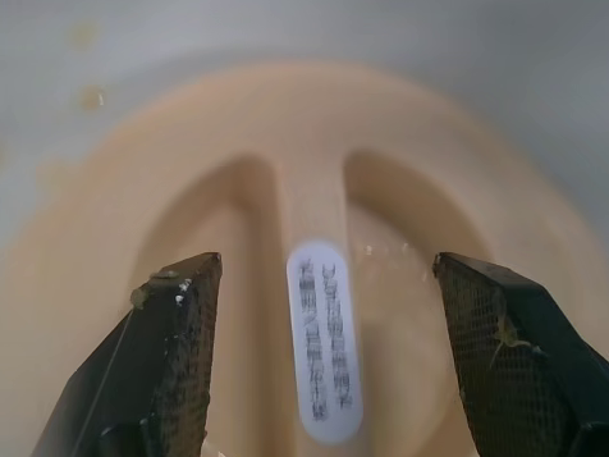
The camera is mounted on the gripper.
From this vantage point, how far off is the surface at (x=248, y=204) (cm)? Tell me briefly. Looks like 12.9 centimeters.
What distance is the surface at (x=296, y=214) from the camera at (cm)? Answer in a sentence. That's 10.9 centimeters.
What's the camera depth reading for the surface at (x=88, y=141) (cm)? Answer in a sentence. The camera is 13.2 centimeters from the surface at (x=88, y=141).
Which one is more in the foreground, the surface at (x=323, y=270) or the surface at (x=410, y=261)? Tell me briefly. The surface at (x=323, y=270).
